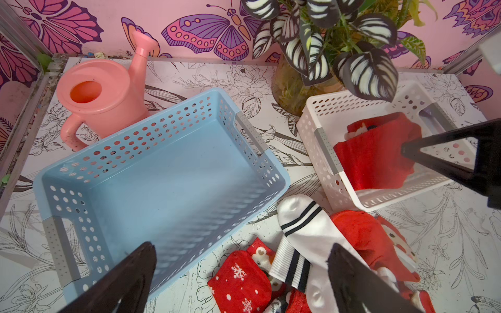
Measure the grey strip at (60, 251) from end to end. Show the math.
Actual size ≈ 7.8 cm
Edge pixels: (49, 217), (70, 281)
Size in the image = sqrt((70 - 49)^2 + (281 - 217)^2) = 67 px
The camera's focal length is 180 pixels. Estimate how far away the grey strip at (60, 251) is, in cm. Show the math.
Depth = focal length * actual size / size in the image = 180 * 7.8 / 67 = 21.0 cm
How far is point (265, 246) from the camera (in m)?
0.293
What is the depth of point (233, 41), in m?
0.456
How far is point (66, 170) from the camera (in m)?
0.253
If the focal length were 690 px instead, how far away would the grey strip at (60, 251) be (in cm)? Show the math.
Depth = focal length * actual size / size in the image = 690 * 7.8 / 67 = 80.3 cm
